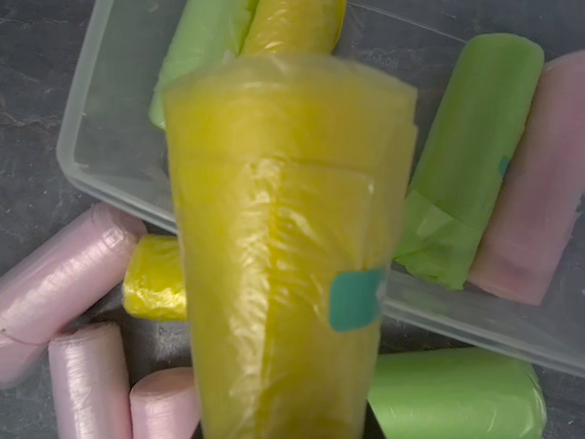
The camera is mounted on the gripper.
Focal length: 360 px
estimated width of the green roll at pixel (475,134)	1.9 in.
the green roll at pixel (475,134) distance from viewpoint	8.4 in.
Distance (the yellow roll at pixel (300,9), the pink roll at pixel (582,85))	6.7 in.
